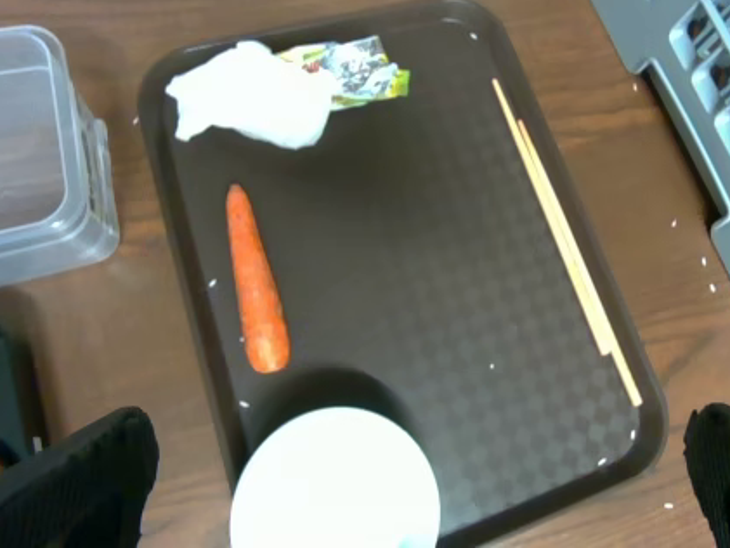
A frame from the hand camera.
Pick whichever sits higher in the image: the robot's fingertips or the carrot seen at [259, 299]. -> In the image, the carrot seen at [259, 299] appears higher than the robot's fingertips.
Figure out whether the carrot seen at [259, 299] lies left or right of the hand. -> The lateral correction needed for the carrot seen at [259, 299] is to the left.
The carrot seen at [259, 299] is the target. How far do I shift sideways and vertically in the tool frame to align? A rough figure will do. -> To line the gripper up with the carrot seen at [259, 299] in its own frame, it should move 11 centimetres to the left and 13 centimetres down.
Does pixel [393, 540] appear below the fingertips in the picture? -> Yes.
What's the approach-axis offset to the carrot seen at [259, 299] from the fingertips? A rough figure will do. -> Moving straight along its axis, the tool tip reaches the level of the carrot seen at [259, 299] after 25 centimetres.
